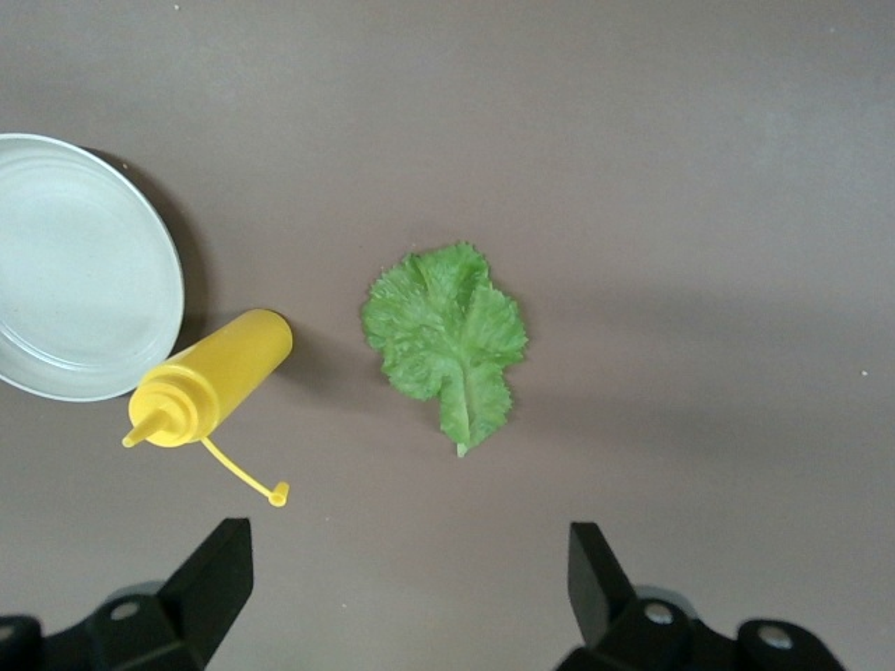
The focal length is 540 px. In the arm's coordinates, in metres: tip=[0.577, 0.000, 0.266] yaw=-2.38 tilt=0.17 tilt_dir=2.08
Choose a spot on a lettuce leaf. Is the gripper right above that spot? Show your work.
Lettuce leaf: at (445, 332)
Spot straight below the gripper: (446, 326)
Error right in the picture ~ -0.001 m
Error up in the picture ~ -0.004 m
Picture right, in the arm's axes = (cos(yaw), sin(yaw)) = (cos(-2.38), sin(-2.38)) = (-0.724, -0.690)
Picture up, in the arm's axes = (-sin(yaw), cos(yaw)) = (0.690, -0.724)
Move = error right * picture right + error up * picture up = -0.001 * (-0.724, -0.690) + (-0.004) * (0.690, -0.724) = (-0.002, 0.004) m
New position = tip + move = (0.577, 0.000) + (-0.002, 0.004) = (0.575, 0.004) m
Length of the move = sqrt((-0.002)**2 + 0.004**2) = 0.004 m
Lined up (within 0.02 m)? 0.004 < 0.02, so yes
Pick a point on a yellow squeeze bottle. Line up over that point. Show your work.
Yellow squeeze bottle: at (190, 392)
Spot straight below the gripper: (446, 326)
Error right in the picture ~ -0.132 m
Error up in the picture ~ -0.002 m
Picture right, in the arm's axes = (cos(yaw), sin(yaw)) = (cos(-2.38), sin(-2.38)) = (-0.724, -0.690)
Picture up, in the arm's axes = (-sin(yaw), cos(yaw)) = (0.690, -0.724)
Move = error right * picture right + error up * picture up = -0.132 * (-0.724, -0.690) + (-0.002) * (0.690, -0.724) = (0.094, 0.093) m
New position = tip + move = (0.577, 0.000) + (0.094, 0.093) = (0.671, 0.093) m
Length of the move = sqrt(0.094**2 + 0.093**2) = 0.132 m
Lined up before the move (within 0.02 m)? 0.132 >= 0.02, so no
